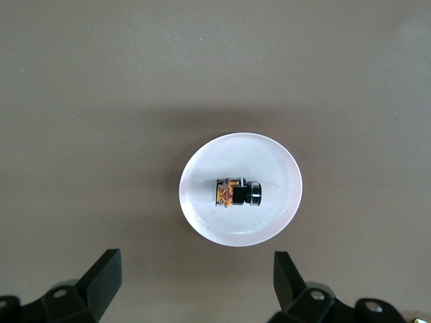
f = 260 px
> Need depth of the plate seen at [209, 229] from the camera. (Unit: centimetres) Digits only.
41.7
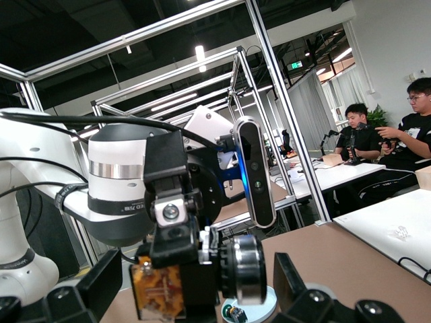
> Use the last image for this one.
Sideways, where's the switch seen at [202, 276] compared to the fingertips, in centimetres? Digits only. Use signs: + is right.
0.2
